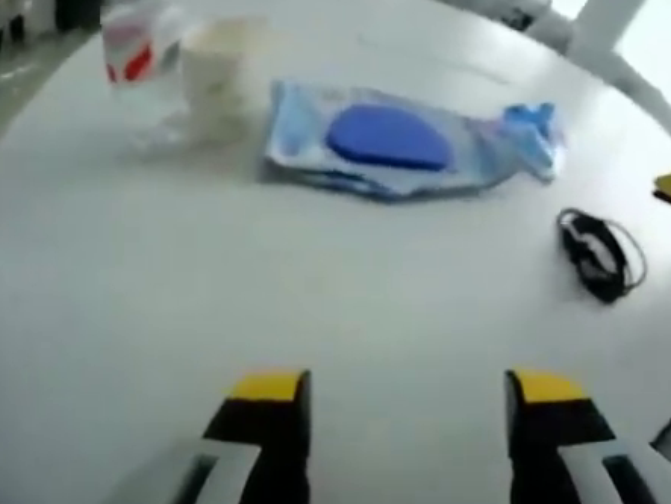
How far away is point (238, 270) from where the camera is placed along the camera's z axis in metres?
0.178

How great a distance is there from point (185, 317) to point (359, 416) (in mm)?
103

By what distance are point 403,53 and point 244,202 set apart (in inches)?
14.04

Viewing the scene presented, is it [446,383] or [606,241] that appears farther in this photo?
[606,241]

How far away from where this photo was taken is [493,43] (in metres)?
0.595

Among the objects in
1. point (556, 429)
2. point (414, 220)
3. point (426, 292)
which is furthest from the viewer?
point (414, 220)

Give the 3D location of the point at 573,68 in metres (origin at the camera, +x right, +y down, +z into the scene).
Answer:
(0.842, -0.694, 0.802)

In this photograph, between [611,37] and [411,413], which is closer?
[411,413]

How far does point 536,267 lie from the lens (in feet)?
0.720

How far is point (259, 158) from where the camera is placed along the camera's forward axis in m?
0.228

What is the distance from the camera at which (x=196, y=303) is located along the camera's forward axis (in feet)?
0.535

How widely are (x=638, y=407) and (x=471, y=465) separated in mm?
179

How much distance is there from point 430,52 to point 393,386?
1.622ft

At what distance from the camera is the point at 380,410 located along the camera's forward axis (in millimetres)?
148

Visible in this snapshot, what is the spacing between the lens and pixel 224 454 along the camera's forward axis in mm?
69

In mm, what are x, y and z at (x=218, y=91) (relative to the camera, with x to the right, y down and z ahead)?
(-81, -102, 183)

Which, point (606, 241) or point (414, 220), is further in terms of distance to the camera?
point (606, 241)

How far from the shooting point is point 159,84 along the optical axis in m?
0.169

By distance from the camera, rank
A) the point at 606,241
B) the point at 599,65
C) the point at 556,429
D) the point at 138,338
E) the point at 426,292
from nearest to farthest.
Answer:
1. the point at 556,429
2. the point at 138,338
3. the point at 426,292
4. the point at 606,241
5. the point at 599,65

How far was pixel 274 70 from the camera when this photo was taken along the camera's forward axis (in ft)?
0.990

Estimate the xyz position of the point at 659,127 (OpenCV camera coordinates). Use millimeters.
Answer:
(1741, -702, 980)

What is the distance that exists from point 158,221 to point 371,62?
31.9cm

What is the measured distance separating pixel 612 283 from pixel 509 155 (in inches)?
6.21
